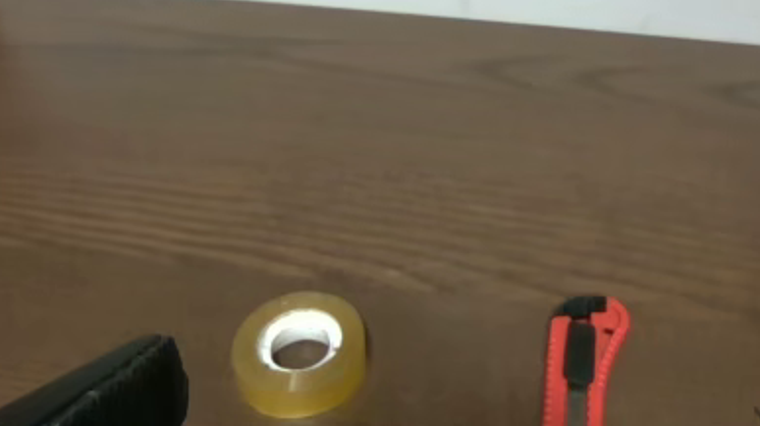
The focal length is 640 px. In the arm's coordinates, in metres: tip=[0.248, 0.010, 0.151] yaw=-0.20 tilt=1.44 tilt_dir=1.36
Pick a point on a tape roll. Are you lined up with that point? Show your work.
Tape roll: pixel (305, 315)
Going straight down, the gripper lands: below the picture
Error right in the picture ≈ -0.068 m
Error up in the picture ≈ 0.139 m
Picture right, in the arm's axes = (cos(yaw), sin(yaw)) = (cos(-0.20), sin(-0.20)) = (0.980, -0.199)
Picture up, in the arm's axes = (-sin(yaw), cos(yaw)) = (0.199, 0.980)
Move = error right × picture right + error up × picture up = -0.068 × (0.980, -0.199) + 0.139 × (0.199, 0.980) = (-0.039, 0.150) m
New position = tip + move = (0.248, 0.010) + (-0.039, 0.150) = (0.209, 0.160) m
Distance to move = √((-0.039)² + 0.150²) = 0.155 m
Lined up (within 0.02 m)? 0.155 ≥ 0.02, so no
